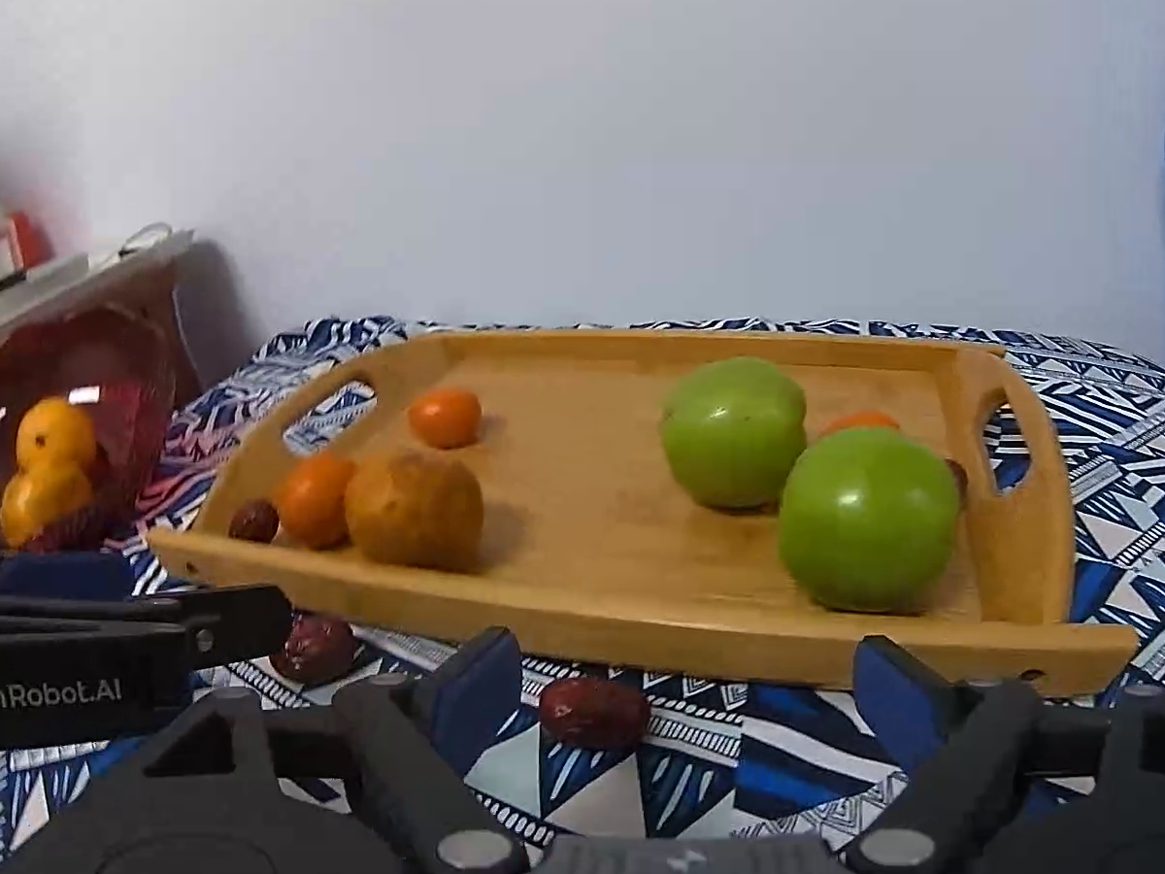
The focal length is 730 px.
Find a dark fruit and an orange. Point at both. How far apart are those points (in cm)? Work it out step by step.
Dark fruit: at (592, 713), depth ≈ 18.7 cm
Orange: at (447, 415), depth ≈ 33.9 cm
Difference in the image plane ≈ 12.9 cm
Depth difference = 33.9 - 18.7 = 15.2 cm
Straight-line distance = √(difference in the image plane² + depth difference²) = √(12.9² + 15.2²) = 19.9 cm
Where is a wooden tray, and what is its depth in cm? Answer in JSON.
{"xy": [603, 564], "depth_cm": 26.1}
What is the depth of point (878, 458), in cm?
20.6
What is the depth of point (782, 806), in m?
0.18
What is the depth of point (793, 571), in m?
0.22
